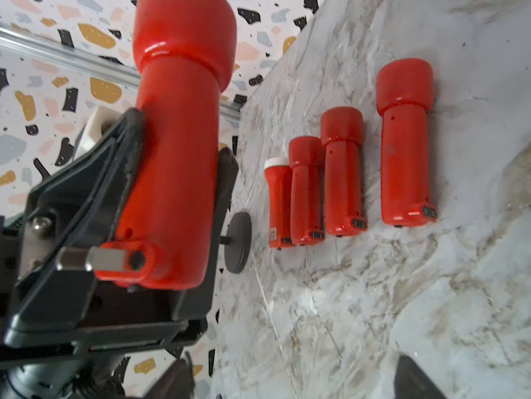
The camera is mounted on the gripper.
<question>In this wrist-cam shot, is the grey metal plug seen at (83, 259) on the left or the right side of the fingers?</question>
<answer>left</answer>
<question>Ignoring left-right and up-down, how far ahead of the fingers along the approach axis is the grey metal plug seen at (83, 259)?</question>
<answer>2.4 cm ahead.</answer>
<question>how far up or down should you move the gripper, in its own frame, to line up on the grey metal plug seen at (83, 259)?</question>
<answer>You need 2.2 cm up.</answer>
